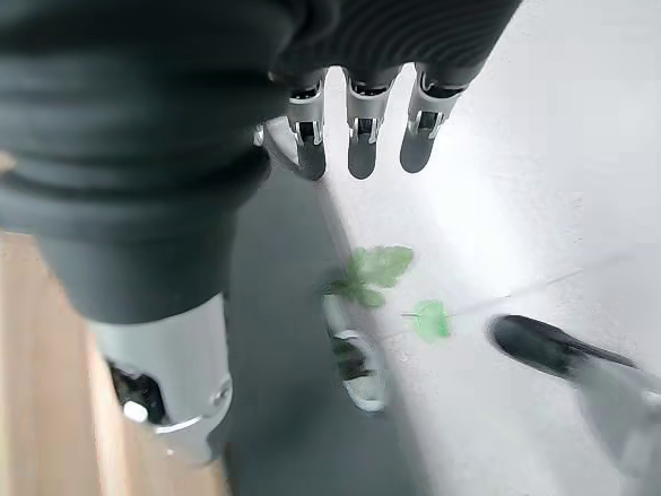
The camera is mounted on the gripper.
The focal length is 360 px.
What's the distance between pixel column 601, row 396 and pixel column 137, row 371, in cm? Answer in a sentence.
The actual distance between pixel column 601, row 396 and pixel column 137, row 371 is close to 36.8 centimetres.
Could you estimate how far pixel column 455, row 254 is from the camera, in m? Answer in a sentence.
Measured from the camera, pixel column 455, row 254 is 0.629 metres away.
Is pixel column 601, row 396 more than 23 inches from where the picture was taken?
nope
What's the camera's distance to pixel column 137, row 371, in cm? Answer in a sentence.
The camera sees pixel column 137, row 371 at a depth of 6.8 centimetres.
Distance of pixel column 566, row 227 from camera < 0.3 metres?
nope
